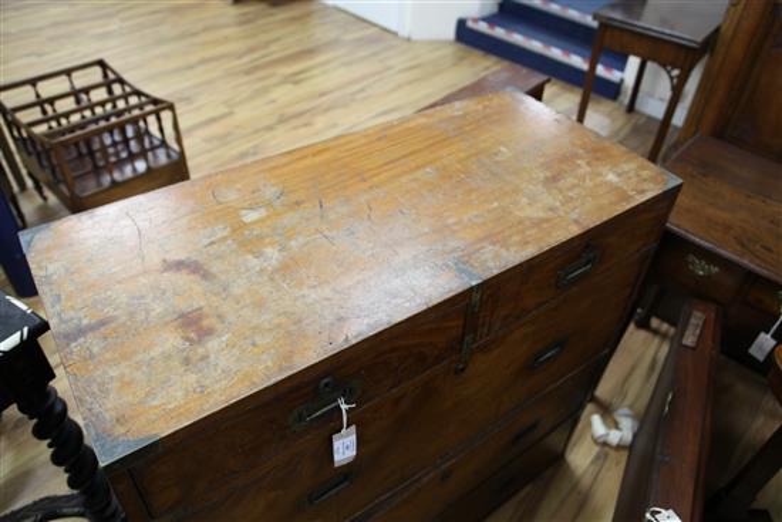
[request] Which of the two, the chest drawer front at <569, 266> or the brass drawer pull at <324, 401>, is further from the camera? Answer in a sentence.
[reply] The chest drawer front is the farther one.
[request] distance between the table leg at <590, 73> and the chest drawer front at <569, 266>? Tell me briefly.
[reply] ~1.94 m
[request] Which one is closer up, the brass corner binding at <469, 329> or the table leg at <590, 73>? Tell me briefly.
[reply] The brass corner binding.
